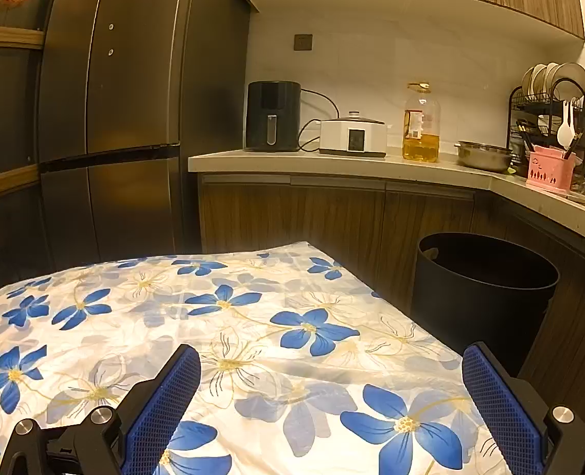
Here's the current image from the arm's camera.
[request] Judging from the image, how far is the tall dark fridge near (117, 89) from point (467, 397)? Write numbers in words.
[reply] one thousand one hundred forty-three millimetres
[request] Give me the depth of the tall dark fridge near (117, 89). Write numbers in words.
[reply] eight hundred forty millimetres
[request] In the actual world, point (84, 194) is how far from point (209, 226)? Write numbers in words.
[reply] five hundred millimetres
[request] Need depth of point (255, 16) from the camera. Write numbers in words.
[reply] one thousand three hundred nineteen millimetres
